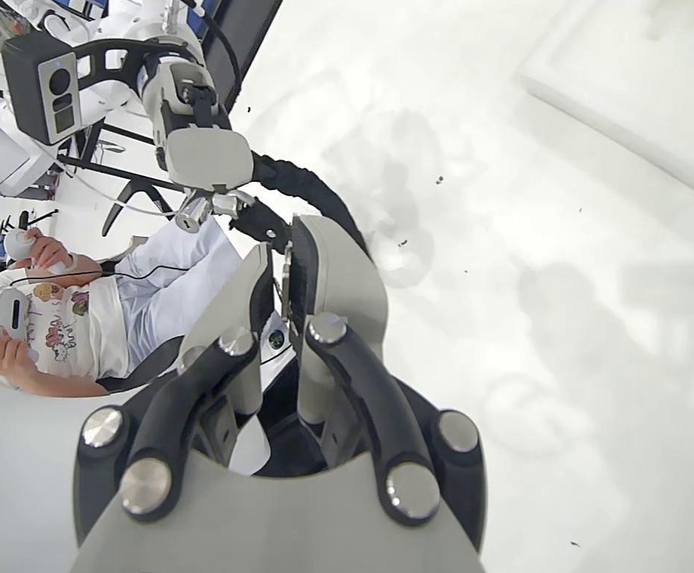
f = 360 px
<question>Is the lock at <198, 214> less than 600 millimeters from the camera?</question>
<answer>Yes.</answer>
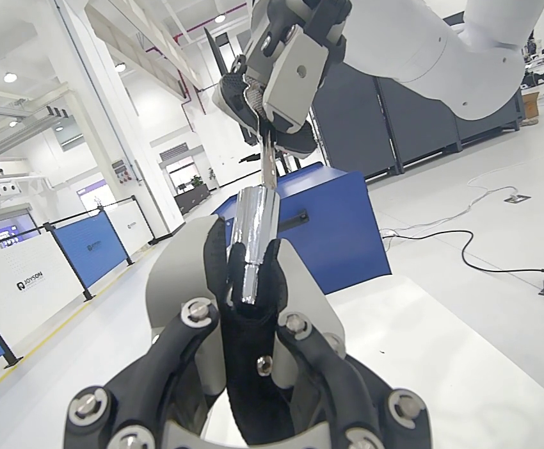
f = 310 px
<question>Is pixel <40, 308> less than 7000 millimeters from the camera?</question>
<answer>Yes.</answer>
